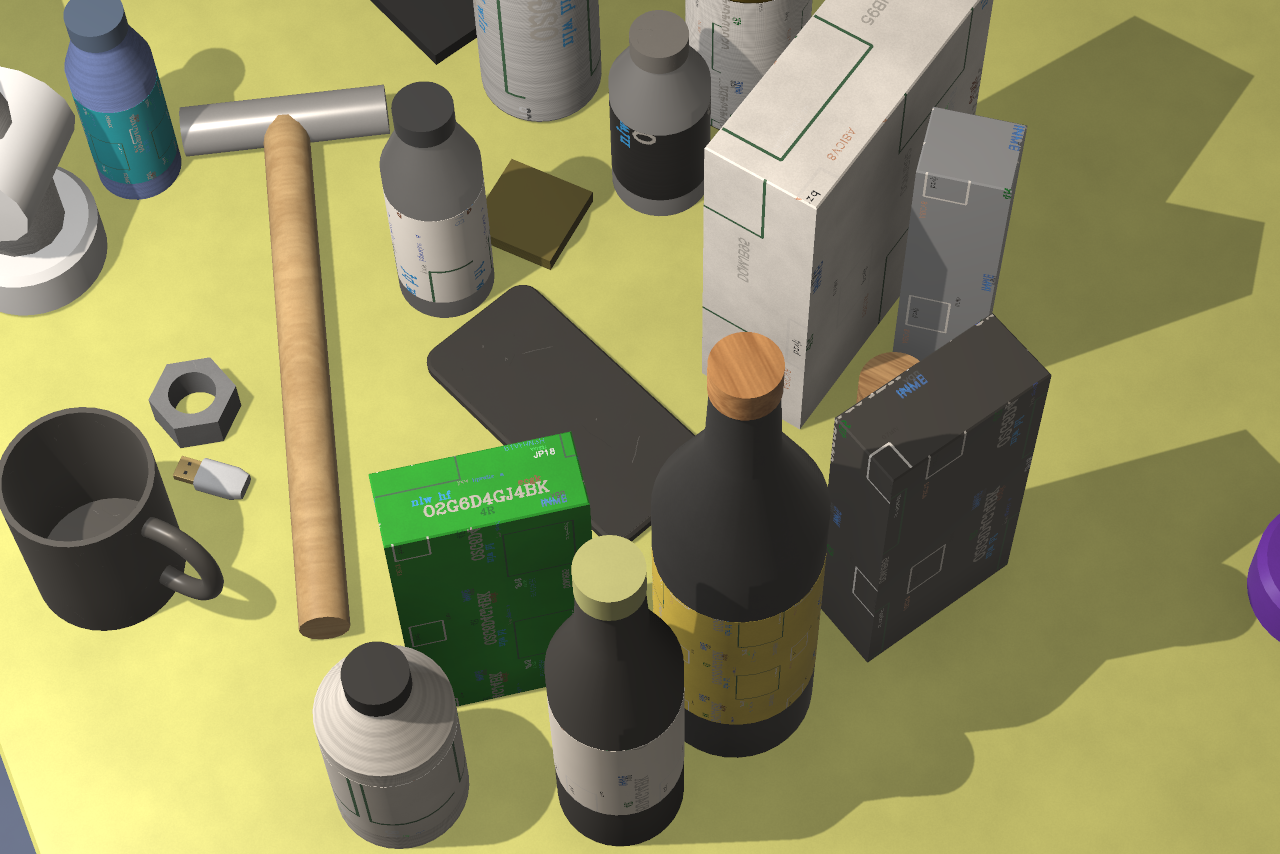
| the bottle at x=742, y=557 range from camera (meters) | 1.11 |
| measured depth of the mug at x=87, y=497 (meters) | 1.34 |
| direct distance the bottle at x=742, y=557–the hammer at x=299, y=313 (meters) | 0.36 |
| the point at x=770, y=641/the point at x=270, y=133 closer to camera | point at x=770, y=641 |
